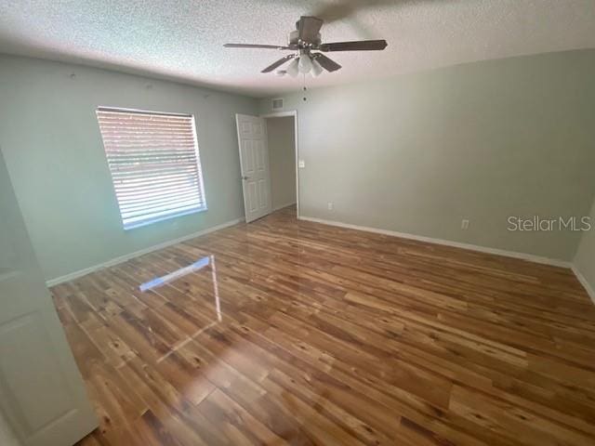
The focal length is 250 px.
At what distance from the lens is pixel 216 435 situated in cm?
134

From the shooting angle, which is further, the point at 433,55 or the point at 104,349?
the point at 433,55

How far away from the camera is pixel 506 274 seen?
294cm

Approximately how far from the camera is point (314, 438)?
1312mm

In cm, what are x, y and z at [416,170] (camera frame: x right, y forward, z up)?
(185, 383, 82)

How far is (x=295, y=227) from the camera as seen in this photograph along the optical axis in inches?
193

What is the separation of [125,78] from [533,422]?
16.6ft

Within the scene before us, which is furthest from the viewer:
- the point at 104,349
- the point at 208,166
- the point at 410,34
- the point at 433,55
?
the point at 208,166

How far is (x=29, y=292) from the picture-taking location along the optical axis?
1.13 m

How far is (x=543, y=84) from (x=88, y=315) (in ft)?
18.0

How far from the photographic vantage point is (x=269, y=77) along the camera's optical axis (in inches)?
141

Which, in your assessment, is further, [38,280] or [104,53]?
[104,53]

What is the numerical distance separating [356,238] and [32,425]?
3.87 metres

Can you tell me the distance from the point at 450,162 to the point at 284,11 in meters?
2.94

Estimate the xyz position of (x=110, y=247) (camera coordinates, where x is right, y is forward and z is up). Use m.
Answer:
(-2.58, 3.38, -0.34)

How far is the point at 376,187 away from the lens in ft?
14.0

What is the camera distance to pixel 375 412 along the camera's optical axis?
1.44 metres

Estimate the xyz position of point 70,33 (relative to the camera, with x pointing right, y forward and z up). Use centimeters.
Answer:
(-194, 210, 162)

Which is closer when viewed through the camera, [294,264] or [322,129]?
[294,264]

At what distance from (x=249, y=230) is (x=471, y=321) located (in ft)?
11.9

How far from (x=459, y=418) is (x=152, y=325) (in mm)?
2375

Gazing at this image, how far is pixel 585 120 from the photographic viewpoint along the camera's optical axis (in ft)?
9.00

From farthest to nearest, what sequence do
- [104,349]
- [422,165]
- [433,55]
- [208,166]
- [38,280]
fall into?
[208,166] → [422,165] → [433,55] → [104,349] → [38,280]
